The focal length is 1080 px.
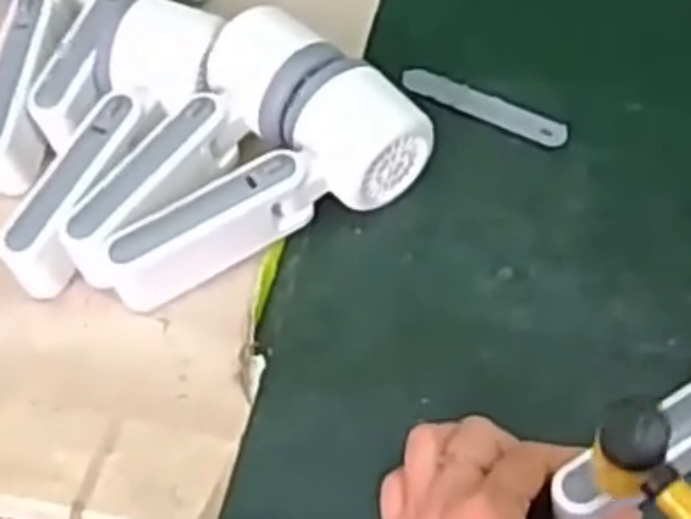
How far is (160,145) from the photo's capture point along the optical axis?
0.528m

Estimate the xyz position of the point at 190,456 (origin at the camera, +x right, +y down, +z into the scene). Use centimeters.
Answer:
(-7.0, 8.9, 48.7)

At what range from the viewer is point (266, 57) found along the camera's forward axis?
0.548m

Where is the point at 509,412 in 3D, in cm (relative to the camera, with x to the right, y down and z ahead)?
(7.5, 7.0, 48.8)

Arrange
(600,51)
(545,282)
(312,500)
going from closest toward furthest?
1. (312,500)
2. (545,282)
3. (600,51)

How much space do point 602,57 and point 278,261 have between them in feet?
0.698

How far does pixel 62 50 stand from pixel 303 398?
227 millimetres

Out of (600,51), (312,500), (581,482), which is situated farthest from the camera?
(600,51)

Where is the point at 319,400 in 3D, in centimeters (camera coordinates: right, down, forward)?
(-1.2, 6.6, 50.0)

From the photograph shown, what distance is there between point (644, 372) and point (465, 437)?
0.104 m

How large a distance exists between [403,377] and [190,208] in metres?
0.127

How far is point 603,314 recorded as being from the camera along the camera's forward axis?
513 millimetres

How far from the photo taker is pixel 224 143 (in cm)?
55.0

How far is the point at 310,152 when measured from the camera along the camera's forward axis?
0.520 meters

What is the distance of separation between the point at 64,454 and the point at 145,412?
0.040 metres

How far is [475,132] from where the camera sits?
1.855 ft

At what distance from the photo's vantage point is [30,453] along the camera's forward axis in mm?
495

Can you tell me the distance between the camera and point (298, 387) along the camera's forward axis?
50.3 centimetres

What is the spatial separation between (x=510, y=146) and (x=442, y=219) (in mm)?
55

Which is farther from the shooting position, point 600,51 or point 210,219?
point 600,51

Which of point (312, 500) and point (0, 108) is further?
point (0, 108)

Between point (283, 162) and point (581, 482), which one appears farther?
point (283, 162)

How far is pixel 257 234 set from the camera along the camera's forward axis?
526 mm
